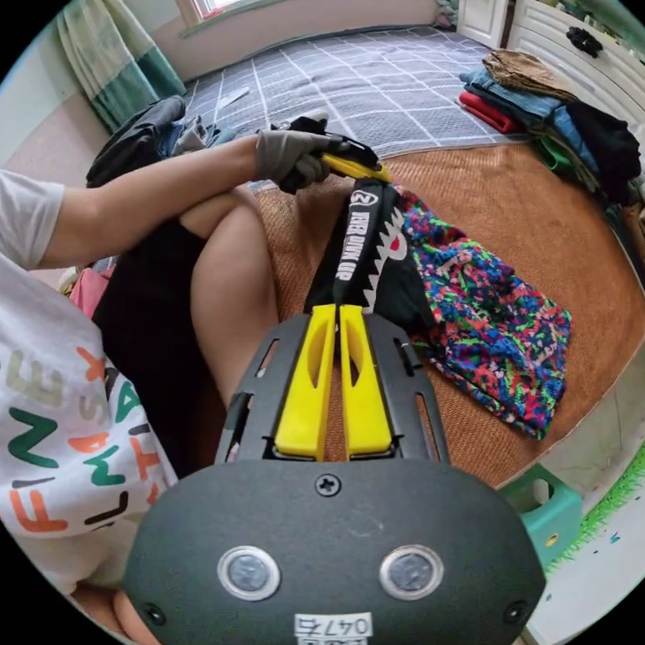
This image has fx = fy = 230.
<question>How far from the camera would you say the spot at (527, 388) is? Answer in millimeters. Answer in JSON.</question>
<answer>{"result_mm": 300}</answer>
<question>Work out how far the spot at (379, 119) is from the camera's viewpoint. Answer in millimeters. Answer in JSON.</question>
<answer>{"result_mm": 546}</answer>
<question>Would the spot at (382, 122) be farther from the viewpoint than the spot at (447, 392)? Answer in JSON.</question>
<answer>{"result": true}</answer>
<question>The spot at (443, 376) is less than 690mm from camera, true? Answer in JSON.</question>
<answer>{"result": true}</answer>
<question>Estimate how far from the lens the spot at (395, 177) is. Answer in millimeters. Answer in JSON.</question>
<answer>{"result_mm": 472}</answer>
<question>So is the spot at (420, 229) further from the camera than 900mm, would you say? Answer in JSON.</question>
<answer>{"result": false}</answer>
